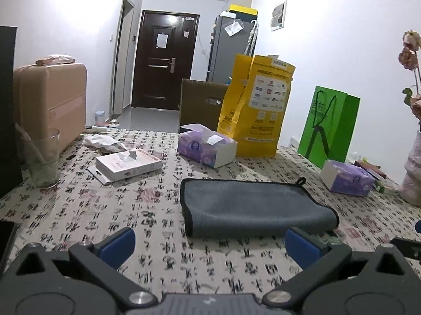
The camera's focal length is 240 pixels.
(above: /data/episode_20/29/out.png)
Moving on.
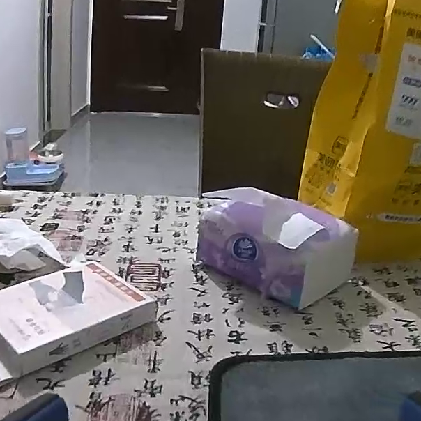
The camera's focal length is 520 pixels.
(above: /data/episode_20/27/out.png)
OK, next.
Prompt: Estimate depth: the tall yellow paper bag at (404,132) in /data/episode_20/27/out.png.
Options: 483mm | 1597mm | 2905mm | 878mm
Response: 483mm

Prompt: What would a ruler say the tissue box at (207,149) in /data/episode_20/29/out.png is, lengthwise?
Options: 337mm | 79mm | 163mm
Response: 163mm

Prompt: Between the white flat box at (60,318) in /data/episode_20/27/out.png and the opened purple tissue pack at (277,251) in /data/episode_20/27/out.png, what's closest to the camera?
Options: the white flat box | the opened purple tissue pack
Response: the white flat box

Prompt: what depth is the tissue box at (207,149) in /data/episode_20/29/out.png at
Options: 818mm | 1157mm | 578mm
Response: 578mm

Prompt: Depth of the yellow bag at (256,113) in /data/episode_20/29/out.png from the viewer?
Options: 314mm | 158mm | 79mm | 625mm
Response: 625mm

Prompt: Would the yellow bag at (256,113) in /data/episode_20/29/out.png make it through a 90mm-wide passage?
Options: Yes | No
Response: No

